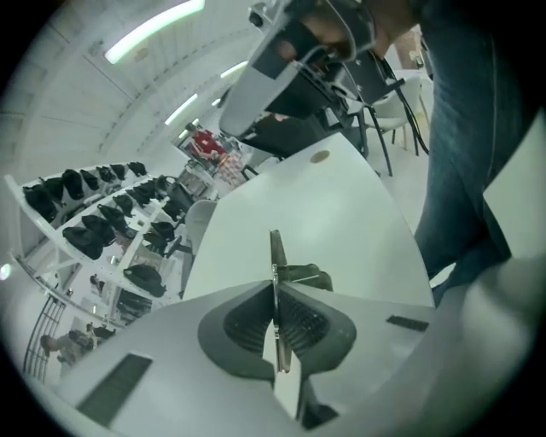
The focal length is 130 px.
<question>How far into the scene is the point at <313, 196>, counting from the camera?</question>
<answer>around 0.284 meters</answer>
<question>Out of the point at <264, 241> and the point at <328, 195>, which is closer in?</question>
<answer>the point at <328, 195></answer>
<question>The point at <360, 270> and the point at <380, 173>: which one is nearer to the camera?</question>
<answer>the point at <360, 270></answer>
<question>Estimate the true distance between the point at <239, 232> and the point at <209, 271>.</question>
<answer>around 0.163 meters</answer>
